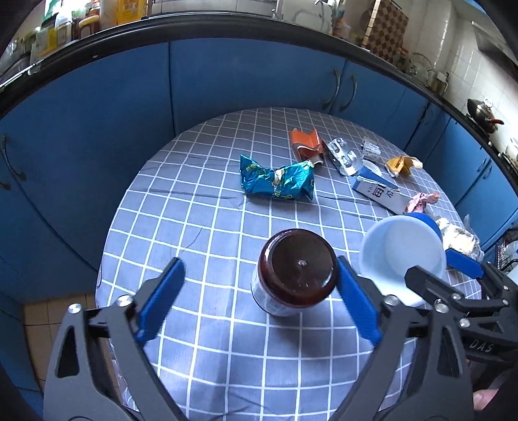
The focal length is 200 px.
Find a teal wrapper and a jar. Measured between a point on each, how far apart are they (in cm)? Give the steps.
Teal wrapper: pixel (294, 180), depth ~ 19.8 cm
Jar: pixel (295, 274), depth ~ 9.2 cm
Offset across the image ~ 6.3 cm
Depth offset = 19.8 - 9.2 = 10.6 cm
Total distance = sqrt(offset across the image**2 + depth offset**2) = sqrt(6.3**2 + 10.6**2) = 12.3 cm
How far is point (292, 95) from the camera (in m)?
0.37
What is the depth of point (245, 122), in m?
0.31
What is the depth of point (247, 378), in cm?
10.3
